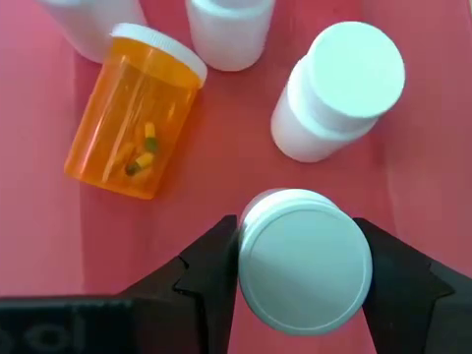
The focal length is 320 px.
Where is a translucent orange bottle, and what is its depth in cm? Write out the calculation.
Position in the image: (136, 116)
Edges: (110, 189), (166, 35)
Apparent span = sqrt((166 - 110)**2 + (189 - 35)**2) = 164 px
Physical span ~ 6.7 cm
Distance = focal length * physical span / apparent span = 320 * 6.7 / 164 = 13.1 cm
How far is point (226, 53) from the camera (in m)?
0.156
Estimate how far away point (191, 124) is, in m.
0.171
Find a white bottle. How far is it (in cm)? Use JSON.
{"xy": [304, 258], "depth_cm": 8.0}
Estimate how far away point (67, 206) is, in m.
0.158
